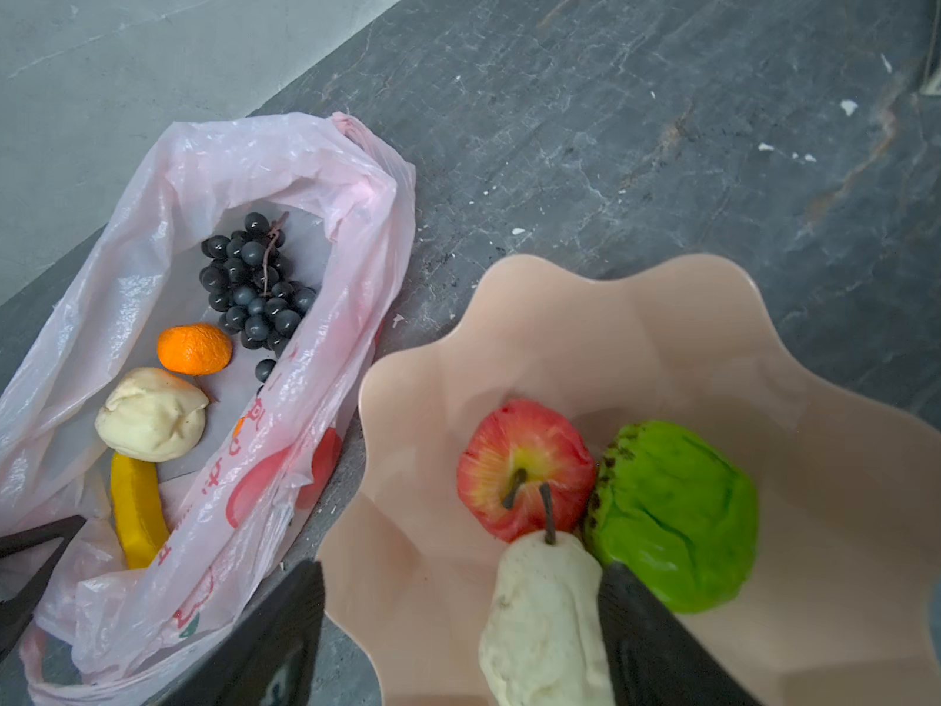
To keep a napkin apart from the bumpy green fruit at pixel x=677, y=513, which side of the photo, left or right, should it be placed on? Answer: left
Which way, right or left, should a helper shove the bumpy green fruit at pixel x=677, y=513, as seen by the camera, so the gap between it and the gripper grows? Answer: right
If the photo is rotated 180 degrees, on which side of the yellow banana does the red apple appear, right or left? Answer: left
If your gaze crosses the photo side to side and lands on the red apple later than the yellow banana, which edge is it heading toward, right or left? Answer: right
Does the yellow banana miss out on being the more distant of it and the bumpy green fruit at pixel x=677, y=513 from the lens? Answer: no
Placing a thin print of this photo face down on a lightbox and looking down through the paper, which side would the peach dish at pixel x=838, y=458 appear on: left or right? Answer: left
